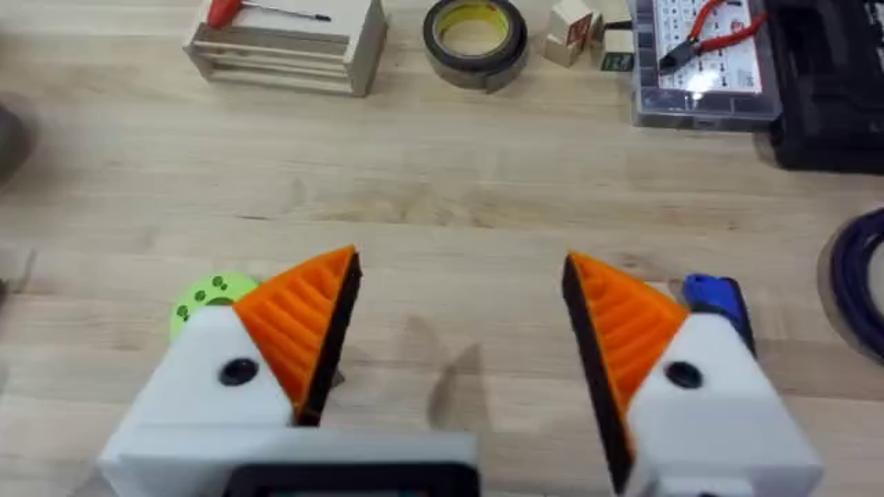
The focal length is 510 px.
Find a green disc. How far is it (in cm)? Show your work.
Location: (223, 287)
Opposite edges: (170, 321), (241, 275)
Size in the image = √((241 - 170)² + (321 - 275)²) = 85 px
True size ≈ 7.2 cm
Distance from the camera = focal length × true size / size in the image = 510 × 7.2 / 85 = 43.2 cm
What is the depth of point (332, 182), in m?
0.51
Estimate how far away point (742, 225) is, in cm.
46.9
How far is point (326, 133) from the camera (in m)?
0.53
